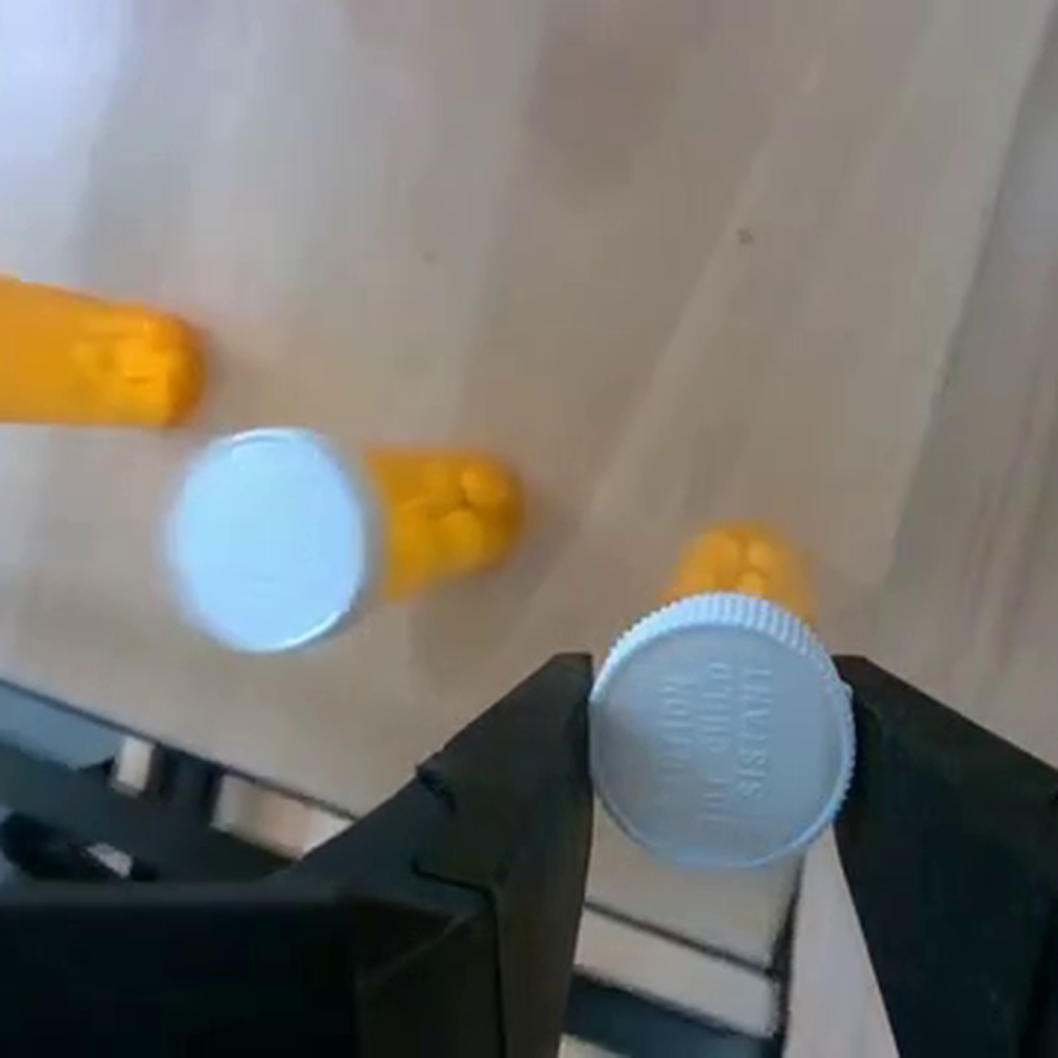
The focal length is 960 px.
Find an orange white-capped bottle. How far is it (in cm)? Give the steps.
Location: (718, 706)
Opposite edges: (592, 696), (850, 696)
Size in the image = 850 − 592 = 258 px
Physical size ≈ 2.5 cm
Distance = focal length × physical size / size in the image = 960 × 2.5 / 258 = 9.3 cm
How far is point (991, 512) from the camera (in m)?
0.29
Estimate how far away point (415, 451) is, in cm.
15.7
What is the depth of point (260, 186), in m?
0.18
